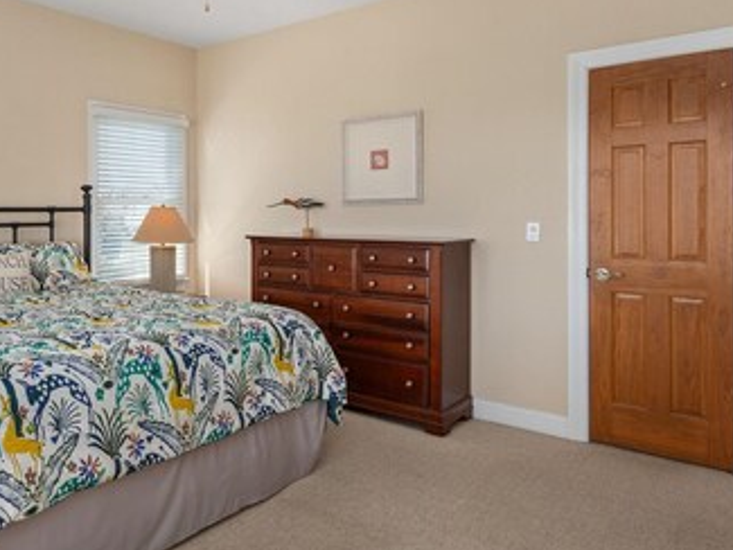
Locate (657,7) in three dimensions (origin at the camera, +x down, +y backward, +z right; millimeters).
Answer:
(-1419, -3649, 1486)

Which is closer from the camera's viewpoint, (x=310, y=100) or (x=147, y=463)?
(x=147, y=463)

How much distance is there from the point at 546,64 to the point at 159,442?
3.06 m

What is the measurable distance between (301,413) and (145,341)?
3.39ft

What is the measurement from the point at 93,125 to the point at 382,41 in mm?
2206

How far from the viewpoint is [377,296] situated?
413 centimetres

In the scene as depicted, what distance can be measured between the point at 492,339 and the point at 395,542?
1.83 m

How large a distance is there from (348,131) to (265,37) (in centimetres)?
116

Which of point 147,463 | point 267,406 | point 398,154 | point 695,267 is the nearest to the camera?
point 147,463

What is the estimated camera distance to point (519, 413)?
4251mm

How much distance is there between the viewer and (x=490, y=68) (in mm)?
4143

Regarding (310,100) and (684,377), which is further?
(310,100)

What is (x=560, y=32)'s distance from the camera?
12.8ft

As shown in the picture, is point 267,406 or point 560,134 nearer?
point 267,406

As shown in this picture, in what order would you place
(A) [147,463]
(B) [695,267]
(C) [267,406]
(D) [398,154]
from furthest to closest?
(D) [398,154], (B) [695,267], (C) [267,406], (A) [147,463]

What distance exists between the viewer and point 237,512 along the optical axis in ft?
9.30

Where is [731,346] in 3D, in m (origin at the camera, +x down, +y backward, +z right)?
(0.32, -3.64, 1.73)

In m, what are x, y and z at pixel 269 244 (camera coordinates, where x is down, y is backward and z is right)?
(-0.22, -4.55, -0.70)

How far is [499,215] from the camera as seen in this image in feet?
13.8

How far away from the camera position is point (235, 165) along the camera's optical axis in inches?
208

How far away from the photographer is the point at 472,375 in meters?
4.40

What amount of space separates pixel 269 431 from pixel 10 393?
1.32m

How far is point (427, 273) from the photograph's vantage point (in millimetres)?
3946
